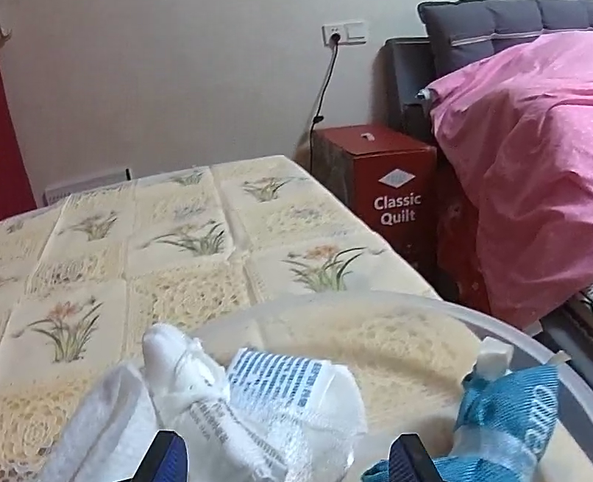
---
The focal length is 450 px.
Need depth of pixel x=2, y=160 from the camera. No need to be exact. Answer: roughly 57 in
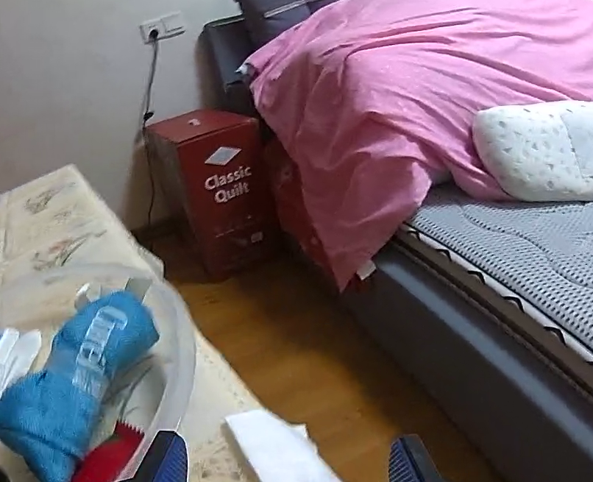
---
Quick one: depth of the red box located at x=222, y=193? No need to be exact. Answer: roughly 57 in
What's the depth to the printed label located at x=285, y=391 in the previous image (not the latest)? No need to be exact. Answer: roughly 8 in
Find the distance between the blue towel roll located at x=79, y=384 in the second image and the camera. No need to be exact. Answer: roughly 7 in
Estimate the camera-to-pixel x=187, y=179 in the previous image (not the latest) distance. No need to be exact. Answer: roughly 22 in
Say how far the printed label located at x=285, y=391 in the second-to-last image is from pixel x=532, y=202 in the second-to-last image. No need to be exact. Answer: roughly 35 in
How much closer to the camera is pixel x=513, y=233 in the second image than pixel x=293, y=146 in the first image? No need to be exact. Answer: 38 in
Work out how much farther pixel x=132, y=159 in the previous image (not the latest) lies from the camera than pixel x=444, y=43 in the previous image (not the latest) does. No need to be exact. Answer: roughly 11 in
